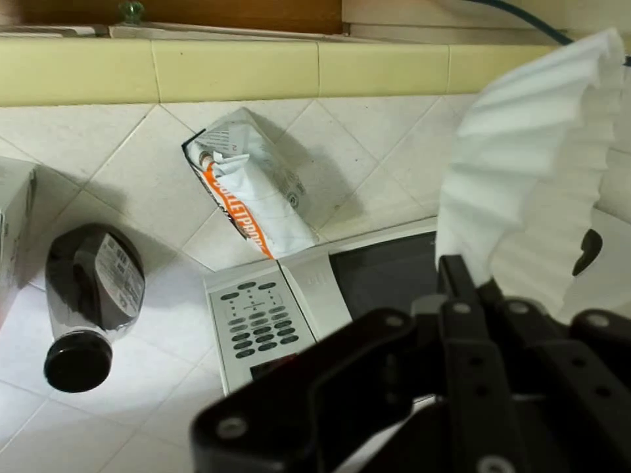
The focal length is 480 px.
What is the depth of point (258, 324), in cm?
43.5
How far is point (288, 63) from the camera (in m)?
0.484
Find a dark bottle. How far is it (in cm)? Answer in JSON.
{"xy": [94, 283], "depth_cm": 39.4}
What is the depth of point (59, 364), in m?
0.327
